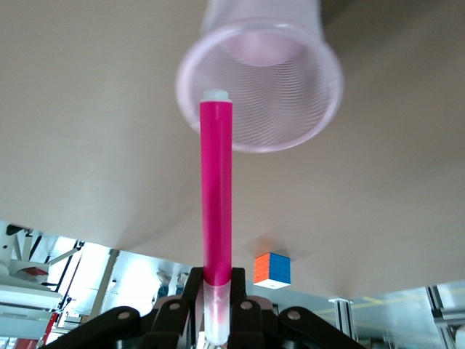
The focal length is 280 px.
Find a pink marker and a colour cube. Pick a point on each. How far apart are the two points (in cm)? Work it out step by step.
Pink marker: at (216, 188), depth ≈ 13.0 cm
Colour cube: at (273, 267), depth ≈ 60.9 cm
Difference in the image plane ≈ 21.2 cm
Depth difference = 60.9 - 13.0 = 47.9 cm
Total distance = sqrt(difference in the image plane^2 + depth difference^2) = sqrt(21.2^2 + 47.9^2) = 52.4 cm
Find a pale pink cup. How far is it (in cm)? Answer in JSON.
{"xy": [290, 110], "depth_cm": 20.2}
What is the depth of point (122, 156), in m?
0.37
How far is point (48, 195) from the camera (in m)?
0.48
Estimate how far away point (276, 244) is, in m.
0.59
